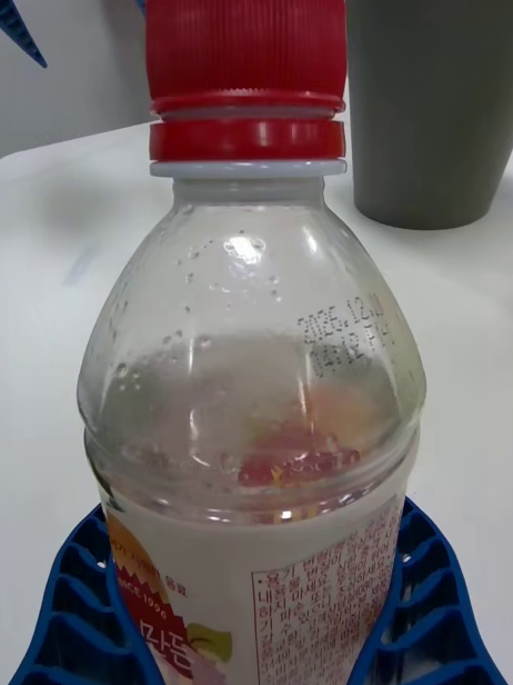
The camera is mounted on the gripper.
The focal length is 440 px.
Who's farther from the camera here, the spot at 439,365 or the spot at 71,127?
spot at 71,127
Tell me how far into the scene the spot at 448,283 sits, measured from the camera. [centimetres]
40.1
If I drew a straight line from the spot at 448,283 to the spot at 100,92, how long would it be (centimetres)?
127.1
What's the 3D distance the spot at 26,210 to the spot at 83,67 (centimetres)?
85.4
